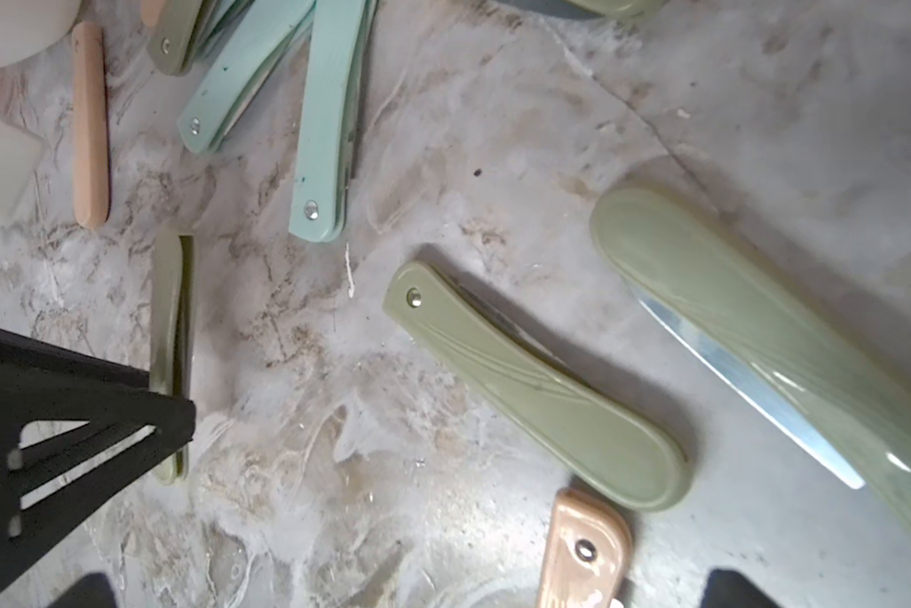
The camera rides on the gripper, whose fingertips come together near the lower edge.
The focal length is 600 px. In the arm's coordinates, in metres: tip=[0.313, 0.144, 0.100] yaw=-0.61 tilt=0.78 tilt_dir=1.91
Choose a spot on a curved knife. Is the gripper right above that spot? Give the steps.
Curved knife: pixel (883, 435)
Going straight down, the gripper lands at: (598, 467)
Gap right in the picture ≈ 0.057 m
Gap up in the picture ≈ 0.019 m
Picture right, in the arm's axes = (cos(yaw), sin(yaw)) = (cos(-0.61), sin(-0.61)) = (0.820, -0.573)
Picture up, in the arm's axes = (-sin(yaw), cos(yaw)) = (0.573, 0.820)
Move = gap right × picture right + gap up × picture up = 0.057 × (0.820, -0.573) + 0.019 × (0.573, 0.820) = (0.058, -0.017) m
Goal = tip + move = (0.313, 0.144) + (0.058, -0.017) = (0.371, 0.127) m
Distance to move = √(0.058² + (-0.017)²) = 0.060 m
Lined up (within 0.02 m)? 0.060 ≥ 0.02, so no
